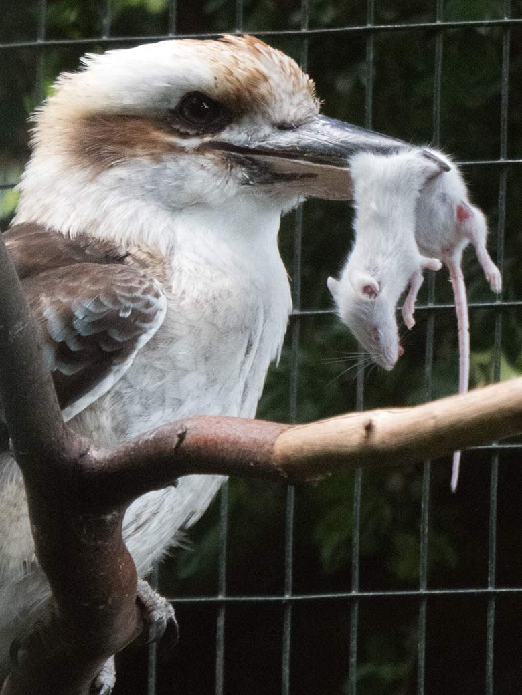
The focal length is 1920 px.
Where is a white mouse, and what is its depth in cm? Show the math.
Position in the image: (431, 238)
Endpoints: (411, 152), (453, 490)
Size in pixels = sqrt((453 - 411)^2 + (490 - 152)^2) = 341 px
Real size ≈ 13.3 cm
Distance from the camera = focal length * real size / size in pixels = 1920 * 13.3 / 341 = 74.9 cm
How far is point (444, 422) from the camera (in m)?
0.53
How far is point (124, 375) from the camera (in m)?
0.73
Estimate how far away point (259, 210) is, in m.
0.79
